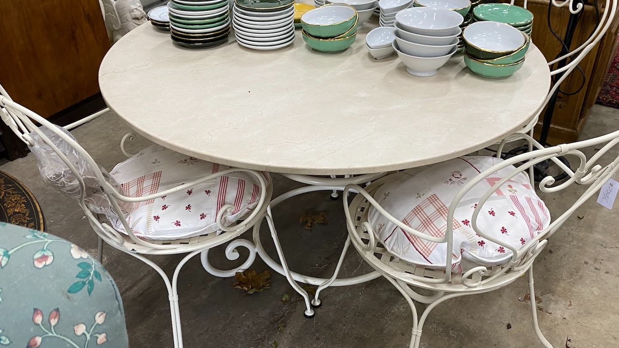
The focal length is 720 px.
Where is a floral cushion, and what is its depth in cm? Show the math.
Location: (434, 205)
Endpoints: (369, 215), (548, 212)
Span in pixels = sqrt((548 - 369)**2 + (215 - 212)**2) = 179 px
Actual span ~ 41.0 cm
Depth = focal length * actual span / span in pixels = 720 * 41.0 / 179 = 164.9 cm
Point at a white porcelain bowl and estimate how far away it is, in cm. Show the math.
Location: (429, 20)
Endpoints: (396, 19), (461, 22)
Span in pixels = sqrt((461 - 396)**2 + (22 - 19)**2) = 65 px
Actual span ~ 16.6 cm
Depth = focal length * actual span / span in pixels = 720 * 16.6 / 65 = 183.9 cm
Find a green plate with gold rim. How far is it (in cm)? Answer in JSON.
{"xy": [265, 0], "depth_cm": 196.4}
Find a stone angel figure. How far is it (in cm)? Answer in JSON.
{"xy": [121, 14], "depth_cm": 305.2}
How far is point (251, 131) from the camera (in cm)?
161.8
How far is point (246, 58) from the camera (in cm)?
191.0
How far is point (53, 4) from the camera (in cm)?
274.1
